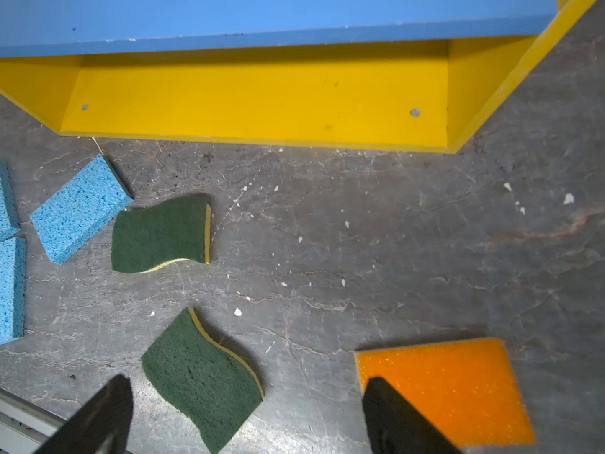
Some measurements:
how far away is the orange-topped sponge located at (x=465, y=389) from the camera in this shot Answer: around 252 mm
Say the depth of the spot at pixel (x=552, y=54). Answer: around 348 mm
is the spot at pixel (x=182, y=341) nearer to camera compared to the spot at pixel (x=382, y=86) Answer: yes
